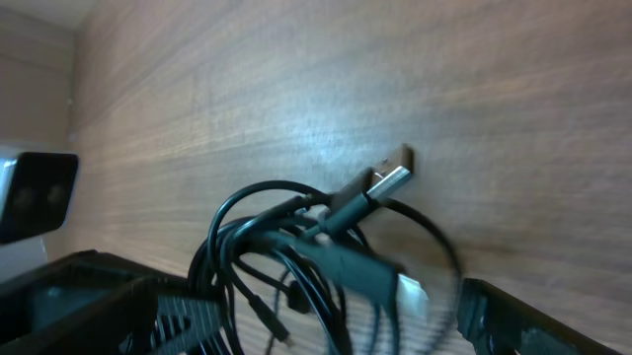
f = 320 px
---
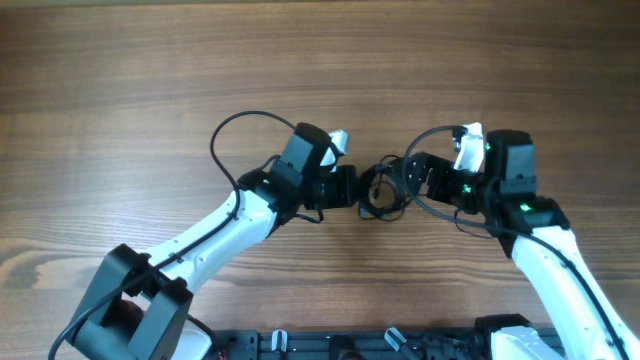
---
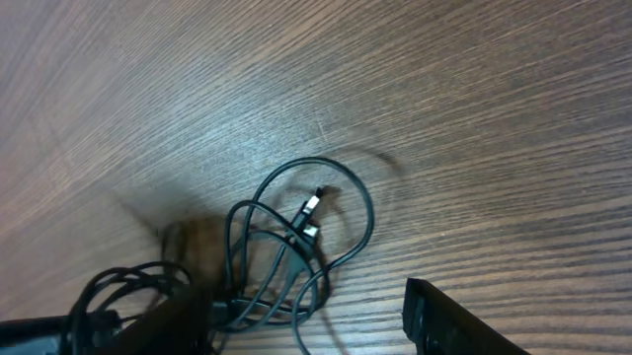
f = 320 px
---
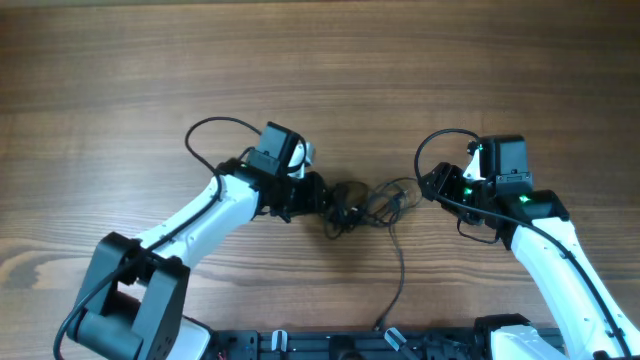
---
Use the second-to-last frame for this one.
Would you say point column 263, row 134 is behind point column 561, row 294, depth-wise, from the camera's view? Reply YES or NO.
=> YES.
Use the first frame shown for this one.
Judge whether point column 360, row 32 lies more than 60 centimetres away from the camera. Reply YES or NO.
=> NO.
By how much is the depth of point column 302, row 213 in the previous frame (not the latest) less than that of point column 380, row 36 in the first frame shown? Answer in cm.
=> 3.4 centimetres.
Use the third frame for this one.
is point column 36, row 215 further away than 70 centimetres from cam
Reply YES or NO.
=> NO.
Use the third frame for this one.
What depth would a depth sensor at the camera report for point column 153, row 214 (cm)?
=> Around 26.5 centimetres.
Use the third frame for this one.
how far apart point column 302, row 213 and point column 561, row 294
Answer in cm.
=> Around 13.0 centimetres.
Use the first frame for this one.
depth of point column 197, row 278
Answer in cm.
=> Around 16.2 centimetres.
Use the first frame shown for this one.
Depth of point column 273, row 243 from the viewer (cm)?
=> Around 15.0 centimetres.
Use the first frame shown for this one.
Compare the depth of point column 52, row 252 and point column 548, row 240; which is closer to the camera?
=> Point column 548, row 240.
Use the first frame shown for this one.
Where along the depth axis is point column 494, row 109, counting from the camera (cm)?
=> Around 17.5 centimetres.
